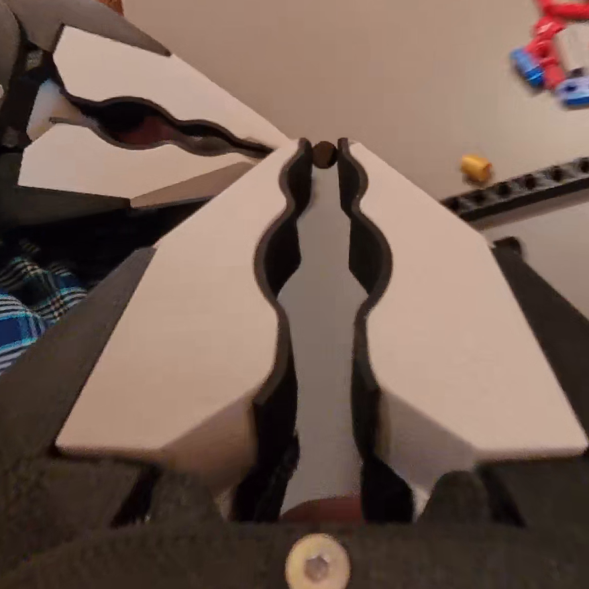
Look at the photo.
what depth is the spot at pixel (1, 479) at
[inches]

2.6 in.

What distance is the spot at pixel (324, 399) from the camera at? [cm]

19.2 cm.

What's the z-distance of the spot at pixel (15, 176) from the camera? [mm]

195 mm.

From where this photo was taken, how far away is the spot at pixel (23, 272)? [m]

0.208 m.

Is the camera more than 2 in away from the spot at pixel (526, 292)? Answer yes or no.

Yes.

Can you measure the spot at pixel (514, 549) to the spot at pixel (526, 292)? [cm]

4.2 cm.

